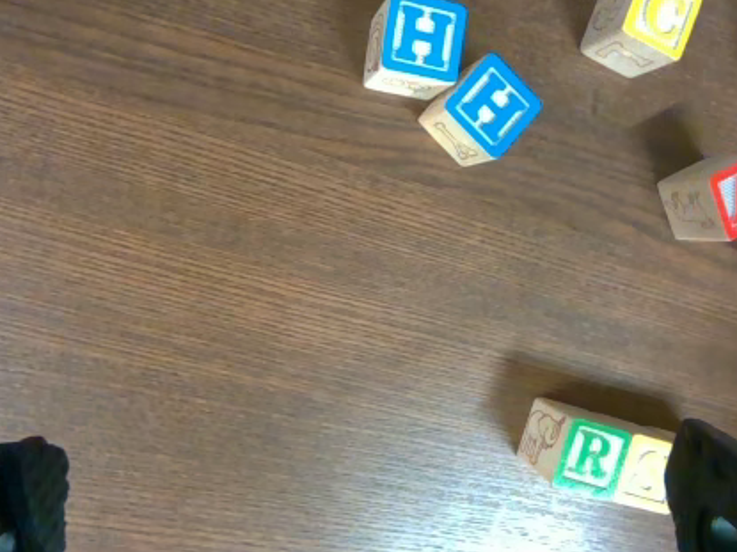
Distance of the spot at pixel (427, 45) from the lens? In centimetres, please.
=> 21.5 cm or so.
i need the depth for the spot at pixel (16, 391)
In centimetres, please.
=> About 21.8 cm from the camera.
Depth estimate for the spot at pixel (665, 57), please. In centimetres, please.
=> 24.3 cm or so.
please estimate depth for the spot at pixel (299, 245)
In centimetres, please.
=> Around 24.0 cm.
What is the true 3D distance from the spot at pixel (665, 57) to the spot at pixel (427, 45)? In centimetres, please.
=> It's about 10.6 cm.
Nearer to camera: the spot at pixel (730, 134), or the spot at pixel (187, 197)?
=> Closer: the spot at pixel (187, 197)
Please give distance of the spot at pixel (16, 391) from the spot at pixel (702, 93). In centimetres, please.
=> 33.2 cm or so.
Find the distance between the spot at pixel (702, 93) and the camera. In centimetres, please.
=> Somewhere near 28.1 cm.
